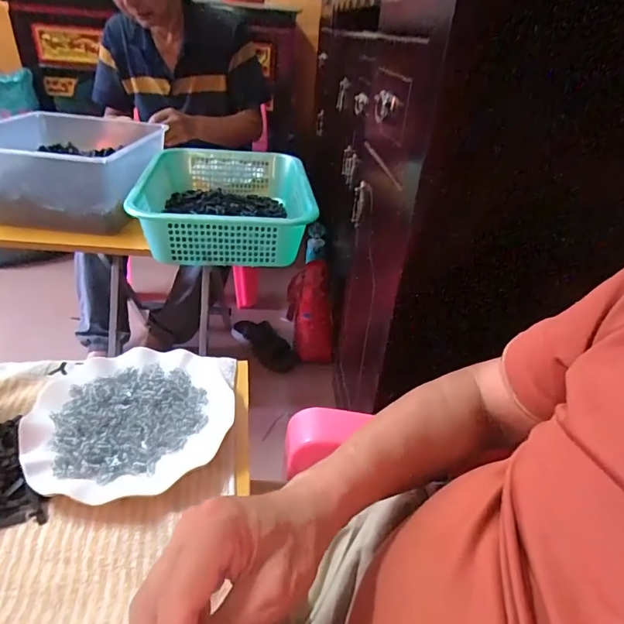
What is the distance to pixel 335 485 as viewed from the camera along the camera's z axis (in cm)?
29.9

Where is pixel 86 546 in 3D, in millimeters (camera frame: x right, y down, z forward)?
(-172, 179, 336)

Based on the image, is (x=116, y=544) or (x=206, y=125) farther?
(x=206, y=125)

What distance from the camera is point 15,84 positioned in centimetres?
146.7

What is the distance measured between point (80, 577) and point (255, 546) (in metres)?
0.169

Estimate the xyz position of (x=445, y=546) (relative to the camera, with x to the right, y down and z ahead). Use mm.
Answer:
(82, 145, 271)

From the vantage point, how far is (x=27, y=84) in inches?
58.12

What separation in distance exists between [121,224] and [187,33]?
2.299ft

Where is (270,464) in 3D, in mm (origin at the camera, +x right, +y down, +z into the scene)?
(-103, 381, 1097)

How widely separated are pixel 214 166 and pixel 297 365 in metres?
0.670

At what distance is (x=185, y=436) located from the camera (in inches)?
16.38

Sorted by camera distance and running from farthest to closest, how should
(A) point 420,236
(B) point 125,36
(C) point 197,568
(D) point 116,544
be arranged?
1. (B) point 125,36
2. (A) point 420,236
3. (D) point 116,544
4. (C) point 197,568

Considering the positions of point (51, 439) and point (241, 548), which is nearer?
point (241, 548)

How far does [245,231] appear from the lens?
69.4cm

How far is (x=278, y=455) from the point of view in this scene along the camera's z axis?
1.109 m

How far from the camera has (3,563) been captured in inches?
12.62

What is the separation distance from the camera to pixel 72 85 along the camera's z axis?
1.514 m

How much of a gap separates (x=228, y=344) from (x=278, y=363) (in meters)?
0.167

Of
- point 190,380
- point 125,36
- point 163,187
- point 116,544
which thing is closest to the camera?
point 116,544

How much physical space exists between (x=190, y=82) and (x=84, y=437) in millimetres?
1118

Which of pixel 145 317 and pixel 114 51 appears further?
pixel 145 317

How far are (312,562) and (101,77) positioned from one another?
1472 millimetres

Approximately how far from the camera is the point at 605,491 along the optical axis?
23.0 centimetres
